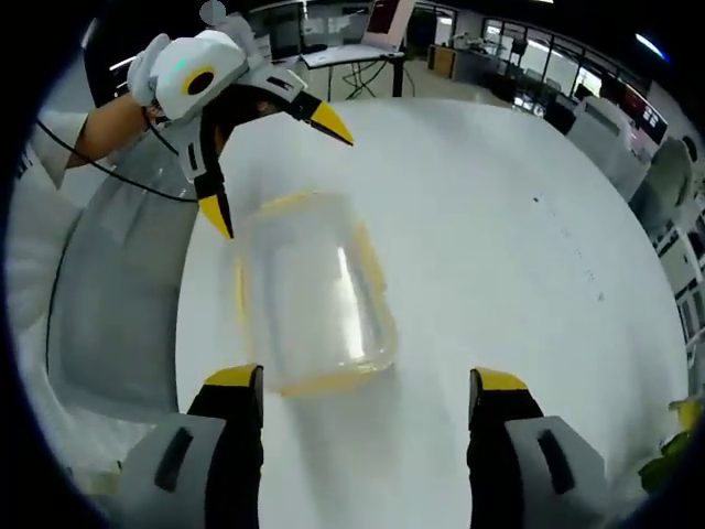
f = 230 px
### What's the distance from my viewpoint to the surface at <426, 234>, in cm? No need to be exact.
28

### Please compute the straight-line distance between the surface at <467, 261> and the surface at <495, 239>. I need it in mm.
64

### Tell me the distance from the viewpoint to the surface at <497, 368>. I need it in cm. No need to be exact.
20

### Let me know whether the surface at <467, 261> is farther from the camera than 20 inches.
Nope

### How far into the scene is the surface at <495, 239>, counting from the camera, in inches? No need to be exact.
11

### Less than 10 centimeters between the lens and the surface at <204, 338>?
Nope

